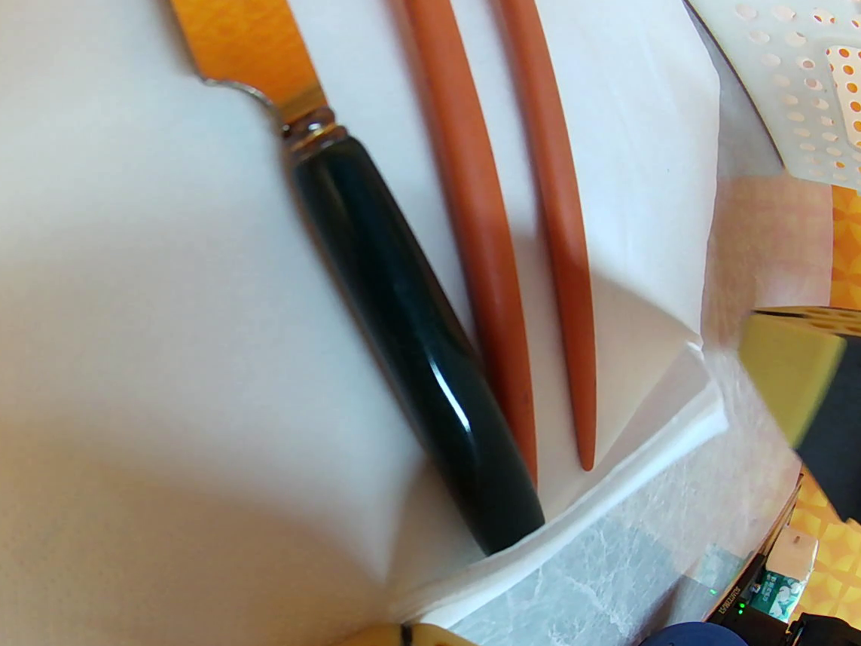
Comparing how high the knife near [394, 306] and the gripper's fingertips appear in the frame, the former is higher.
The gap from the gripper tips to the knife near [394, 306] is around 63 millimetres.
